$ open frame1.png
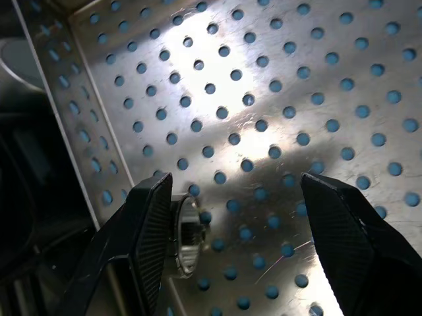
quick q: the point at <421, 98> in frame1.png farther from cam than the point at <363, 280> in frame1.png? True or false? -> true
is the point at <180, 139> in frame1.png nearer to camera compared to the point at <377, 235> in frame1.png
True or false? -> false
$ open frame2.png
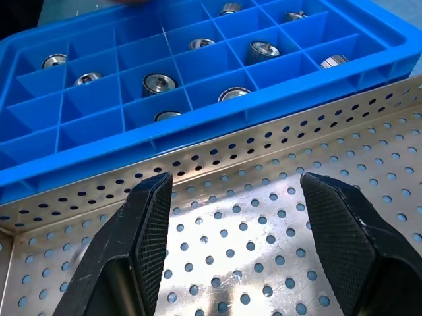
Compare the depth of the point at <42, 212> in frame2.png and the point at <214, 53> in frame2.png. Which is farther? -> the point at <214, 53> in frame2.png
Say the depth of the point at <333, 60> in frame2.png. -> 8.2 in
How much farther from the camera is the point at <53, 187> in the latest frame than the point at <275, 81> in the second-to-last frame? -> 1.9 in
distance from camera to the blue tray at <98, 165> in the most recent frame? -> 7.0 in
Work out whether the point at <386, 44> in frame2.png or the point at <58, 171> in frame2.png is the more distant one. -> the point at <386, 44> in frame2.png
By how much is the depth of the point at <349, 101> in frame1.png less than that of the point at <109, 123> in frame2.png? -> 4.2 in
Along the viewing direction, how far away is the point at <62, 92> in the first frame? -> 5.1 in
